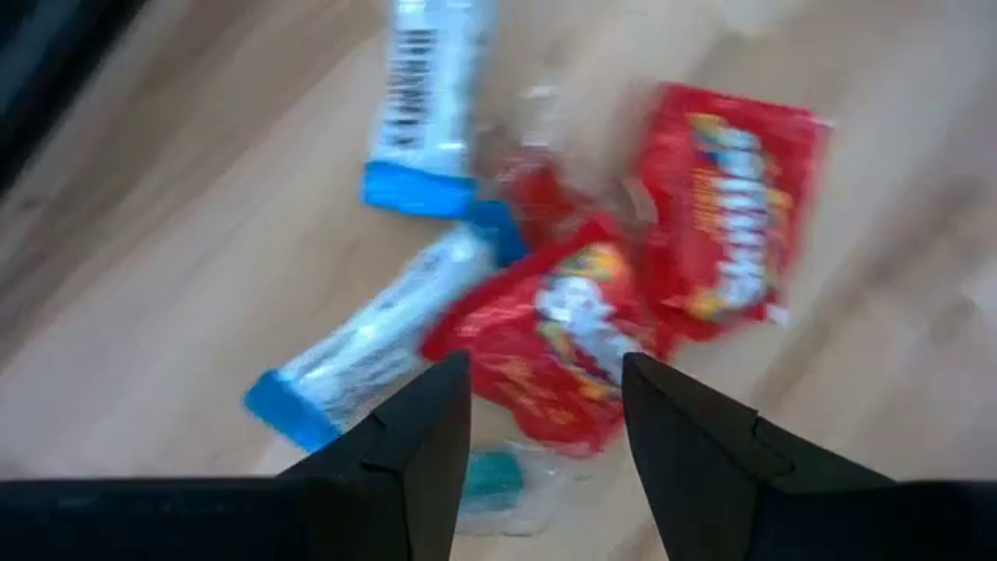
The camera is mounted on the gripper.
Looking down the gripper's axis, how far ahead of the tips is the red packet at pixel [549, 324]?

3.1 centimetres.

